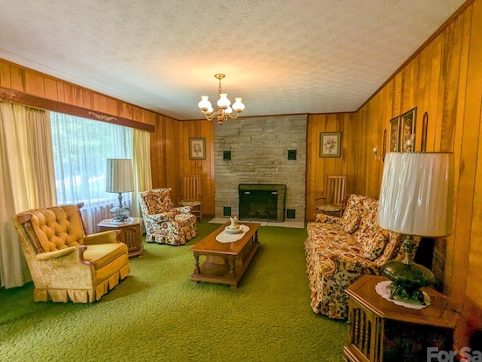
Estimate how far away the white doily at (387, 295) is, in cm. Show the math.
Opposite edges: (374, 287), (430, 304)
Real size ≈ 36.9 cm
Size in the image = √((430 − 374)² + (304 − 287)²) = 59 px
Focal length ≈ 260 px
Depth = focal length × real size / size in the image = 260 × 36.9 / 59 = 162.6 cm
